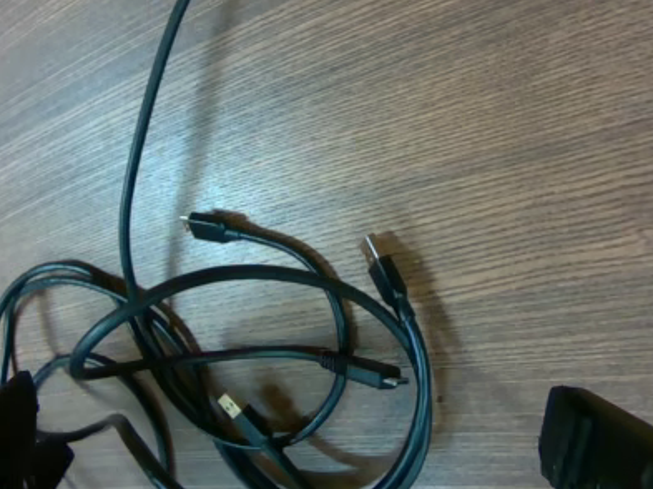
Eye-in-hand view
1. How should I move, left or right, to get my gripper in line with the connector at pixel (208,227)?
Left
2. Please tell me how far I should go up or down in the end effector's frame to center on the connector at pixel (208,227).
Down 4.9 centimetres
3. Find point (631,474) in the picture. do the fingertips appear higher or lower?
Higher
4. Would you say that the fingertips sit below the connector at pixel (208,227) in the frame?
Yes
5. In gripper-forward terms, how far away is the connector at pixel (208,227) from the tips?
17.6 centimetres
